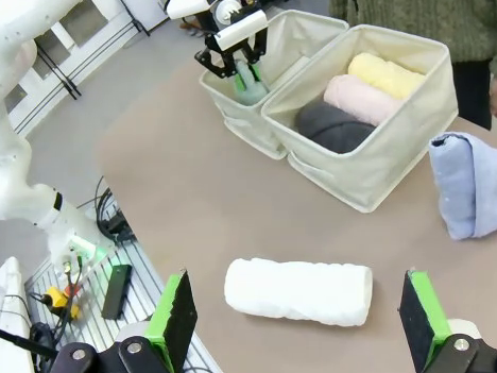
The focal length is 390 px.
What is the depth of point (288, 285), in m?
0.505
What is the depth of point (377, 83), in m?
0.682
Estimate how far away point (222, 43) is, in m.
0.507
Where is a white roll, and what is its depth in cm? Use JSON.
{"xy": [300, 289], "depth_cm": 49.5}
